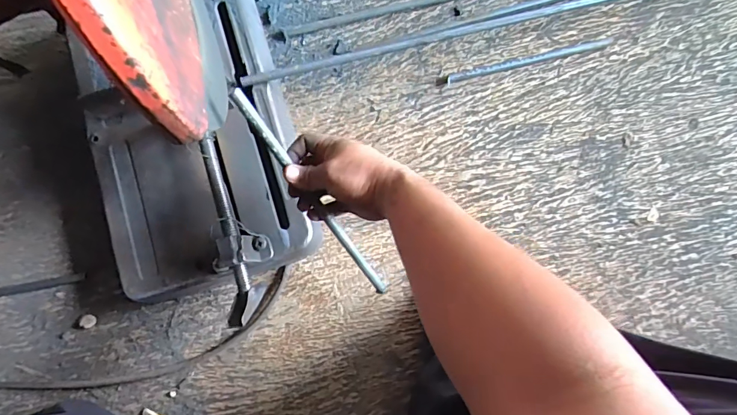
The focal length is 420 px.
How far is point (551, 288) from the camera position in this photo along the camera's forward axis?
0.806 ft

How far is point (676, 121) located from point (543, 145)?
200 millimetres

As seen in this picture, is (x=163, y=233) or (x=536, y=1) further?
(x=536, y=1)

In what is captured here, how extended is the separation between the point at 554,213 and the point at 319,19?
0.46 m

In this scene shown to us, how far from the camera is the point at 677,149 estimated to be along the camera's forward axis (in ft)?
2.03

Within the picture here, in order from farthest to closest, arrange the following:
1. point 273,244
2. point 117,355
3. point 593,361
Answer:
point 117,355, point 273,244, point 593,361

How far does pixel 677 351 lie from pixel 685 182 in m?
0.40

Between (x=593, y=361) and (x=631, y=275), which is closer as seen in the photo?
(x=593, y=361)

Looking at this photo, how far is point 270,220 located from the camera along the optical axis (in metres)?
0.54

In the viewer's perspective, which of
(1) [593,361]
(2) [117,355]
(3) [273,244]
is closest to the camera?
(1) [593,361]

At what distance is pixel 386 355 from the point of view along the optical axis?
1.912 ft

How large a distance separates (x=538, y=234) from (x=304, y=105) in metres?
0.39

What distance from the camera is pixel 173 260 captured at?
0.54m

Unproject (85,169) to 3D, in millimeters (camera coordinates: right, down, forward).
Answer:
(-406, -54, 608)

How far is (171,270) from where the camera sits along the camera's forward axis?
21.08 inches

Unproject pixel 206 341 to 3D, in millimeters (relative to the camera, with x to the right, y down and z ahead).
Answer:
(-224, 186, 588)

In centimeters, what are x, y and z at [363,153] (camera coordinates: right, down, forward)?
(-0.4, -5.1, 40.0)

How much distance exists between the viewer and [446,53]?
642mm

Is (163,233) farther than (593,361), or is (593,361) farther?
(163,233)

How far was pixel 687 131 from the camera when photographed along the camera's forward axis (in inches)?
24.34

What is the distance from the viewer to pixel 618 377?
0.671 ft

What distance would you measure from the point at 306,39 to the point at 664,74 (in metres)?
0.54

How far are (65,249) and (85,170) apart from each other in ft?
0.38
